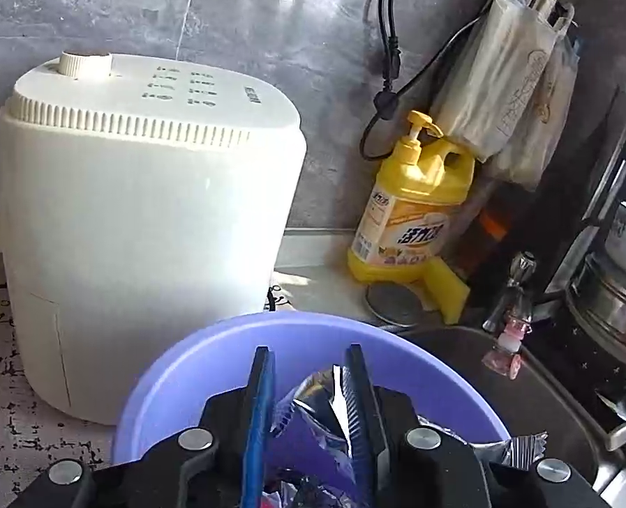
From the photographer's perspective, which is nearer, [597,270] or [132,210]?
[132,210]

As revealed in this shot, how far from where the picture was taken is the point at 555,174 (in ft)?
1.94

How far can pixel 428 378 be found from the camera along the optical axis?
237mm

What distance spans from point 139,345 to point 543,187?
2.006 feet

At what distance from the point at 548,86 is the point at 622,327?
346mm

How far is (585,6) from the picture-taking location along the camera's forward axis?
52.7 centimetres

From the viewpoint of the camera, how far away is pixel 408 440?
75mm

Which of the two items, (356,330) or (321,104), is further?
(321,104)

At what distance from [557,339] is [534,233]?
17.1 centimetres

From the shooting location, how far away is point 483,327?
58.1 cm

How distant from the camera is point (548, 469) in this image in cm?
6.3

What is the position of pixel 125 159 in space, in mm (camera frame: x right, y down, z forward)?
(-91, -46, 192)

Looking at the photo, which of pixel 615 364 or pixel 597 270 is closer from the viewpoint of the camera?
pixel 615 364

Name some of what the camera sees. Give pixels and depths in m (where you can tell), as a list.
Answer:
- silver foil wrapper (324, 405)
- white appliance (146, 237): 0.220 m
- purple bin (167, 398): 0.181 m

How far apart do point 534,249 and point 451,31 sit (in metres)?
0.36

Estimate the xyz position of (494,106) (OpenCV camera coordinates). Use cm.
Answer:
(23.3, -18.9, 49.4)

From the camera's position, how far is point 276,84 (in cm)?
44.4

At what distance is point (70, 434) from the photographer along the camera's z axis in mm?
284
